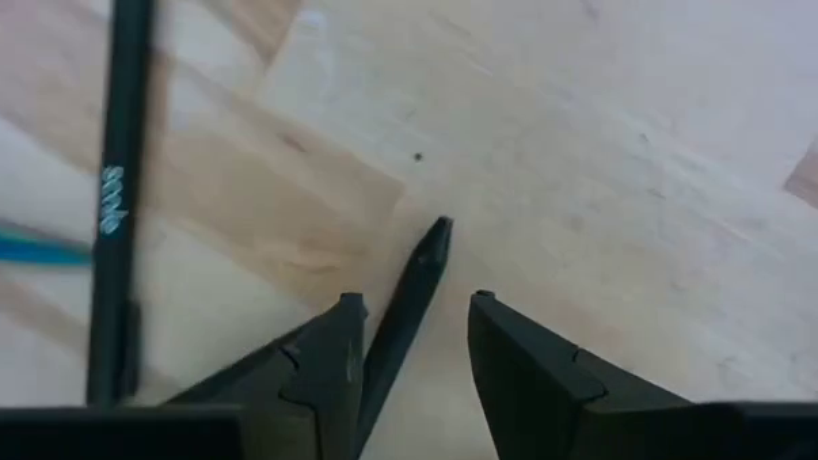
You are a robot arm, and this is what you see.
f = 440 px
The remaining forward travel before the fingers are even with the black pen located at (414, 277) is 1.1cm.
